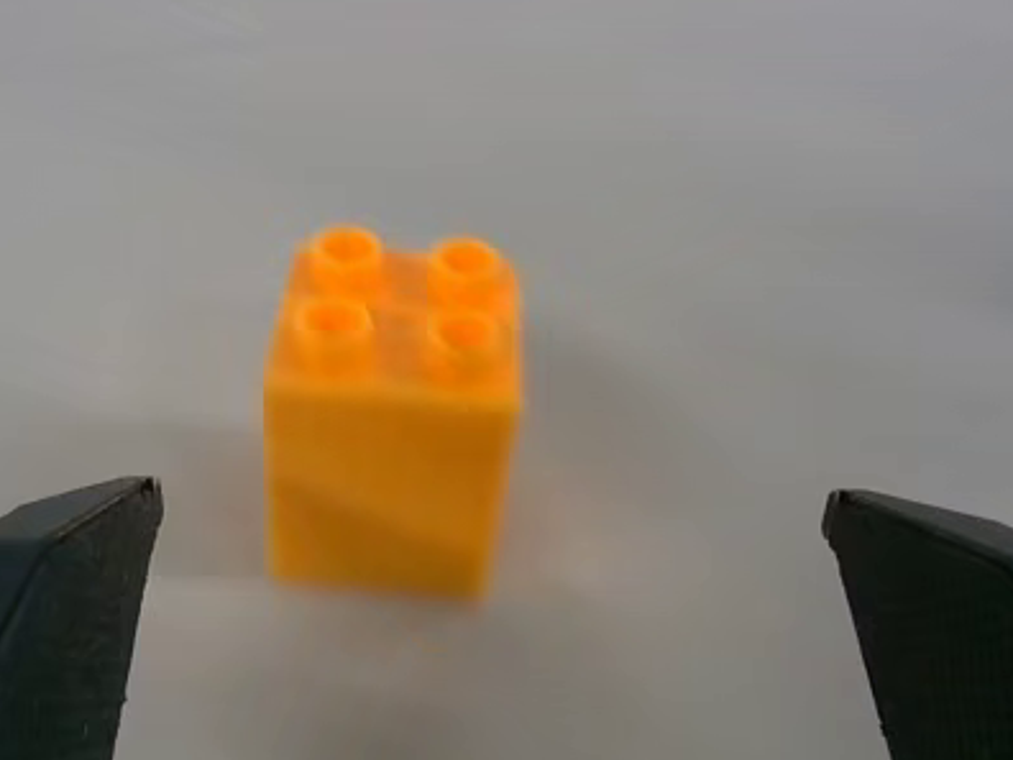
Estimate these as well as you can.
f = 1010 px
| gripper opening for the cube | 3.3 cm |
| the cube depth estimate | 13.3 cm |
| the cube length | 5.2 cm |
